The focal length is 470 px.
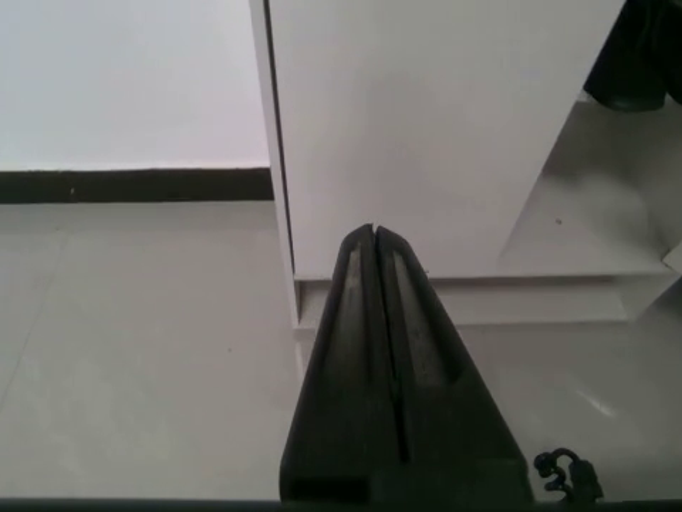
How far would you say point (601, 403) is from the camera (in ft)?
1.928

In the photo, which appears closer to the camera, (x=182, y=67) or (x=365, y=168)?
(x=365, y=168)

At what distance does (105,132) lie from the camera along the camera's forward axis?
0.637 meters

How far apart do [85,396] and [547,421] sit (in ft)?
1.865

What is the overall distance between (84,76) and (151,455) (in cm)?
46.9

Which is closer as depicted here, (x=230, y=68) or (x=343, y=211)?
(x=343, y=211)

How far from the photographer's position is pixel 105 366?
22.80 inches

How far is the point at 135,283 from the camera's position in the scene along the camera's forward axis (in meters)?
0.647

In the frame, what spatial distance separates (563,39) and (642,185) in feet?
1.179

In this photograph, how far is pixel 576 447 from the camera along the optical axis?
0.553 meters

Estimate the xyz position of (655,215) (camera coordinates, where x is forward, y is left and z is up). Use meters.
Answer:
(0.565, -0.382, 0.049)

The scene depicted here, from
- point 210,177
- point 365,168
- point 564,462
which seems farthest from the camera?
point 210,177

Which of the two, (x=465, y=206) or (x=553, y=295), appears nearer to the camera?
(x=465, y=206)

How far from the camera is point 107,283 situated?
64.5 cm

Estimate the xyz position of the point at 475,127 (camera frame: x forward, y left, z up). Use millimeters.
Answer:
(370, -105, 102)

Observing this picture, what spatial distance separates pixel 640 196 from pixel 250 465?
0.578m

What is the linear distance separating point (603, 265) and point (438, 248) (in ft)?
0.691

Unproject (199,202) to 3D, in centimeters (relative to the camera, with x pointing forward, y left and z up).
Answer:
(73.1, 22.6, 8.4)

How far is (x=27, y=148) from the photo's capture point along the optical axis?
2.131ft

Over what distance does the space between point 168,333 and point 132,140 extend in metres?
0.277

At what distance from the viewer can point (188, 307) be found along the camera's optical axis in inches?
24.83

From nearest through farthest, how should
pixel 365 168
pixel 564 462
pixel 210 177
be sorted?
pixel 365 168 → pixel 564 462 → pixel 210 177

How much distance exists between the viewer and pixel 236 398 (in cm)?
56.3
